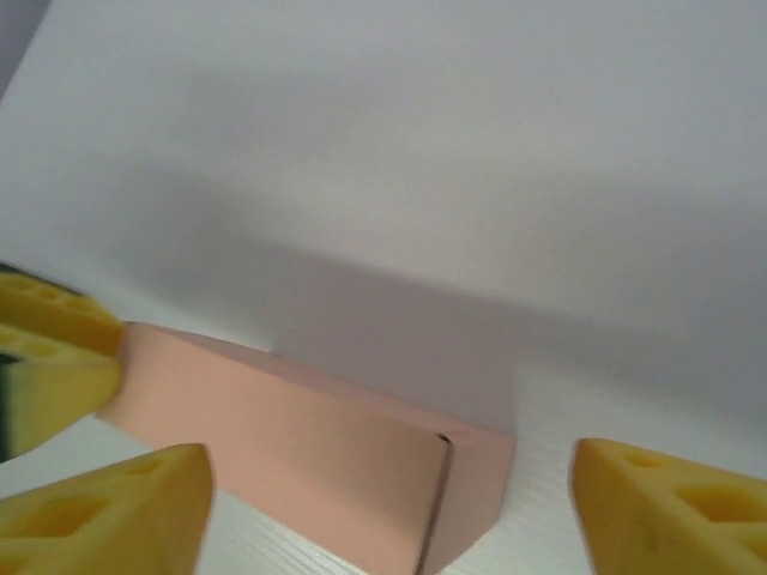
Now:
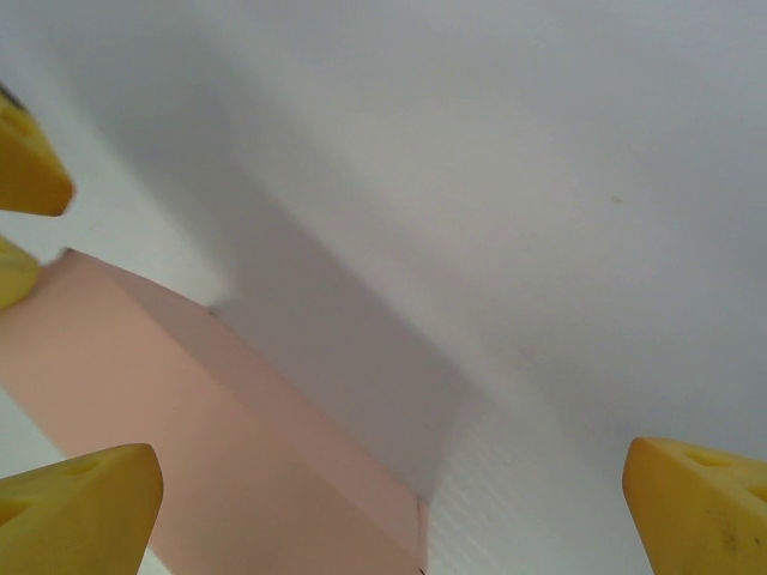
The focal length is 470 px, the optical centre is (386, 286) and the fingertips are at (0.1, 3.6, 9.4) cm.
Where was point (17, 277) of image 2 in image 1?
[105, 372]
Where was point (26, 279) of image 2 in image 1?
[113, 371]
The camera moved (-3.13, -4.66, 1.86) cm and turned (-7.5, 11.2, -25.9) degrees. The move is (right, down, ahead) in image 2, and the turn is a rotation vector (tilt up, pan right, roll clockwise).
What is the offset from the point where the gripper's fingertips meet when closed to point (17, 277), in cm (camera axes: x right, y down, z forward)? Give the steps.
Match in image 1: (105, 372)
Lens distortion: small
Corrected for the turn = (105, 372) rotated by (7.5, -11.2, 25.9) degrees = (-34, 146)
Shift in y = 146 − 277 = -131 px
Pixels from centre = 146 − 286 = -140 px
Depth = (focal length × move down − pixels from centre × move ahead) ÷ shift = (470 × (-4.66) − (-140) × 1.86) ÷ (-131) = (-2190.2 − (-260.4)) ÷ (-131) = -1929.8 ÷ (-131) = 14.7 cm
Right of the camera ≈ -11.7 cm
Down from the camera ≈ -0.3 cm
Offset = (right, down, depth) − fingertips = (-11.7, -0.3, 14.7) − (0.1, 3.6, 9.4) = (-11.8, -3.9, 5.3) cm
If I closed now, would that point be between the fingertips? no
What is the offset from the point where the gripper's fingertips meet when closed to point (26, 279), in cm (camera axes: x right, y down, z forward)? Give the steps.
Match in image 1: (113, 371)
Lens distortion: small
Corrected for the turn = (113, 371) rotated by (7.5, -11.2, 25.9) degrees = (-23, 149)
Shift in y = 149 − 279 = -130 px
Pixels from centre = 149 − 286 = -137 px
Depth = (focal length × move down − pixels from centre × move ahead) ÷ shift = (470 × (-4.66) − (-137) × 1.86) ÷ (-130) = (-2190.2 − (-254.82)) ÷ (-130) = -1935.38 ÷ (-130) = 14.9 cm
Right of the camera ≈ -11.6 cm
Down from the camera ≈ -0.2 cm
Offset = (right, down, depth) − fingertips = (-11.6, -0.2, 14.9) − (0.1, 3.6, 9.4) = (-11.7, -3.8, 5.5) cm
If I closed now, would that point be between the fingertips? no
